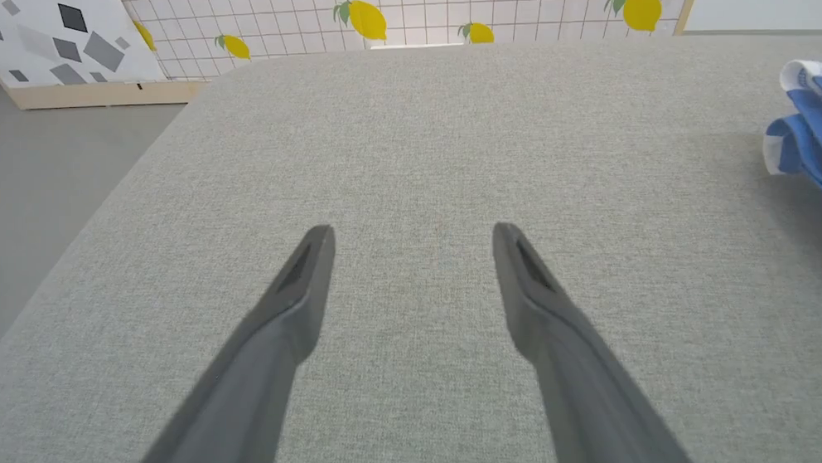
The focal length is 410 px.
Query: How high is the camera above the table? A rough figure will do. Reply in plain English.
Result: The camera is at 21cm.
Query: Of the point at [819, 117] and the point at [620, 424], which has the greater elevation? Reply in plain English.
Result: It's the point at [620, 424].
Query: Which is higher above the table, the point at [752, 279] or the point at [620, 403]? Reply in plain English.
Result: The point at [620, 403] is higher.
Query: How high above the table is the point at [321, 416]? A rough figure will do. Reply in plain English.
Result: It's 0cm up.
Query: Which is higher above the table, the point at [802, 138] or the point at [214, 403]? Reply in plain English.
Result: It's the point at [214, 403].
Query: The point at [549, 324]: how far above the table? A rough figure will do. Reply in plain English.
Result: Its height is 13cm.
